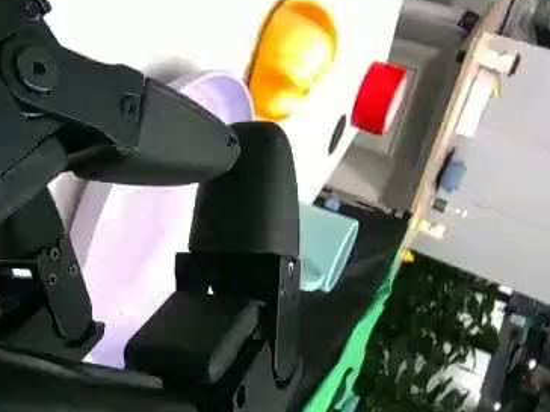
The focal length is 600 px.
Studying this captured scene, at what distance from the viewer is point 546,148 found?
96.46 inches

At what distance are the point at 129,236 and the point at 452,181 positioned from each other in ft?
7.38

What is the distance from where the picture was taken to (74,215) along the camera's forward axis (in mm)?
284

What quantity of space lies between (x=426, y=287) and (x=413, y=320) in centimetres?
28.0

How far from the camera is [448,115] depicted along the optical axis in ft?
6.87

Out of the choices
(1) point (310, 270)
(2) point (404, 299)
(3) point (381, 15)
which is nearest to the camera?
(1) point (310, 270)

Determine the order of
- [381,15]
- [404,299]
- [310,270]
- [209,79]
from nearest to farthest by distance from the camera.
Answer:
[209,79] → [310,270] → [381,15] → [404,299]

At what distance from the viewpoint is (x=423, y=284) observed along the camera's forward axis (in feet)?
13.62

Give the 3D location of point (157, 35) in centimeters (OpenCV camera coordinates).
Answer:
(-6.1, -8.7, 31.0)

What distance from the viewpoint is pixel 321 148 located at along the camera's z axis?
2.494ft

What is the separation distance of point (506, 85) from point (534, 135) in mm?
229

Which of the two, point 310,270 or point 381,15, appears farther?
point 381,15

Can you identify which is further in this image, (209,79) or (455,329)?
(455,329)

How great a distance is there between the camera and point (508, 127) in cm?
245.4

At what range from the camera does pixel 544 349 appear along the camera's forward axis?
16.365 feet

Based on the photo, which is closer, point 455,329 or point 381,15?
point 381,15

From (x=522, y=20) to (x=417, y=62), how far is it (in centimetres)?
49.5

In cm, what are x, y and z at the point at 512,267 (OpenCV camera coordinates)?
(106.4, 28.6, 276.4)

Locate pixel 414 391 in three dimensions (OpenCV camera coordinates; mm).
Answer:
(1039, 1391, 4412)

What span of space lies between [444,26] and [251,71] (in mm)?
2040

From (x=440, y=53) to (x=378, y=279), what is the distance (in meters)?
1.39

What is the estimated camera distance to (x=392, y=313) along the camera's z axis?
4247mm

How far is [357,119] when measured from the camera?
859 millimetres
